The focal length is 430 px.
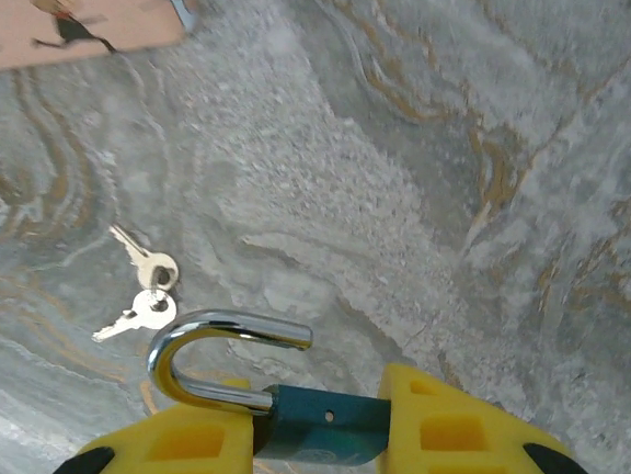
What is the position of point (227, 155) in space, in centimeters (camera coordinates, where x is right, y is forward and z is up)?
(-3.2, 15.3, 2.9)

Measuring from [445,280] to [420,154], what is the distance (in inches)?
1.83

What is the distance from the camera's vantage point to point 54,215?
149 mm

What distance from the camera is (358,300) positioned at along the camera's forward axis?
0.152m

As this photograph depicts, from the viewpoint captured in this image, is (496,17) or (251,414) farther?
(496,17)

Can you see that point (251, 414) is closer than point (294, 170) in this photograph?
Yes

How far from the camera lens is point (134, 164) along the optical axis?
15.2cm

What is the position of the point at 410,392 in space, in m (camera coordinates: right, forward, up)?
(0.018, 0.082, -0.030)

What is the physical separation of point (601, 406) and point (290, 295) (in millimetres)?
119

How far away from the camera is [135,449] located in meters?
0.064

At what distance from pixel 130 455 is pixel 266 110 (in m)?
0.122

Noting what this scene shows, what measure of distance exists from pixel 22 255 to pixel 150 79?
77 mm

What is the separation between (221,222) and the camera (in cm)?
15.2

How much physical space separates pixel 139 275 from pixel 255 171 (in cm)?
5.5

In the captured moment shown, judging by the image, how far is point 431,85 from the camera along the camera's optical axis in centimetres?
15.9

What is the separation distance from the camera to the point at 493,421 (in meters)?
0.070

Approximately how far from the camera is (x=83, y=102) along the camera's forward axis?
152mm

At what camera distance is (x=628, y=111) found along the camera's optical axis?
0.530 feet

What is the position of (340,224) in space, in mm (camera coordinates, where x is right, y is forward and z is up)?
(9, 153, 5)

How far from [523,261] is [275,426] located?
0.389 ft

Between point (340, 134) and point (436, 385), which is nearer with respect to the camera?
point (436, 385)
